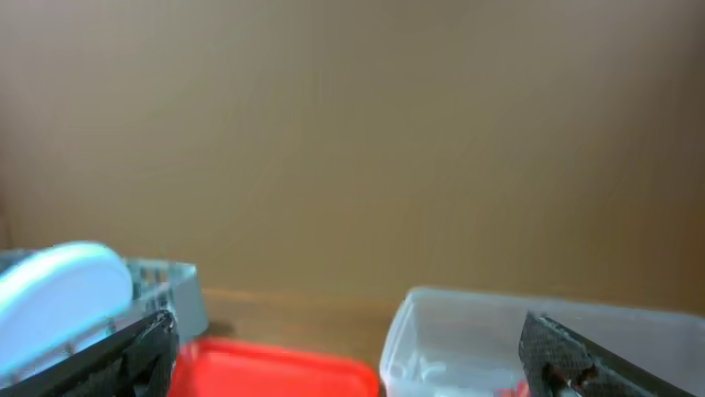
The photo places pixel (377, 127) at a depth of 602 millimeters.
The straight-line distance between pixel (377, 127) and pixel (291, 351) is 376 millimeters.
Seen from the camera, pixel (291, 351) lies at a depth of 522 millimeters.
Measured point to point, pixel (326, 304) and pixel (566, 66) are 547 millimeters apart.
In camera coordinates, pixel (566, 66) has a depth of 519 millimeters.
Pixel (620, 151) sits 523 millimeters from the camera.
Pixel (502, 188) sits 574 millimeters from the camera.
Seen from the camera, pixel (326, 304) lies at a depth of 657 millimeters.
